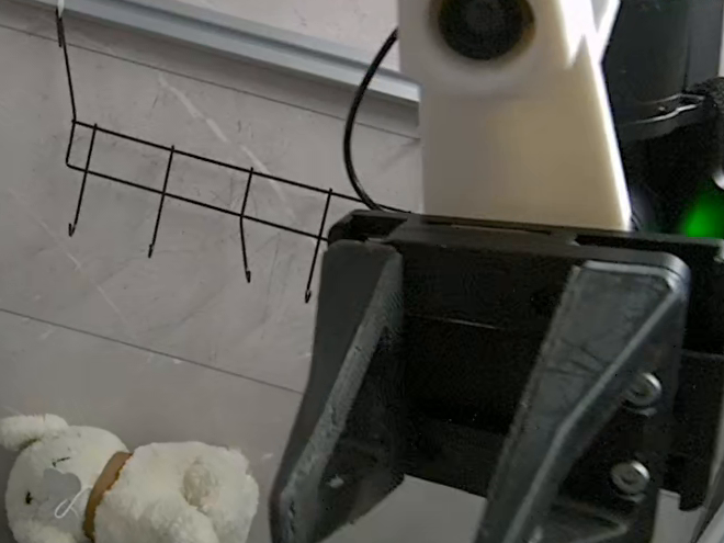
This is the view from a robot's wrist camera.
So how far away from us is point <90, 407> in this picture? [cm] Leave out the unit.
71.1
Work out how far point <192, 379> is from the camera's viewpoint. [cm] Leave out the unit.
72.6
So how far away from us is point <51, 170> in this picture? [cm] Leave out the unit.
66.0
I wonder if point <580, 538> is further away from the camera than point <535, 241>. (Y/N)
N
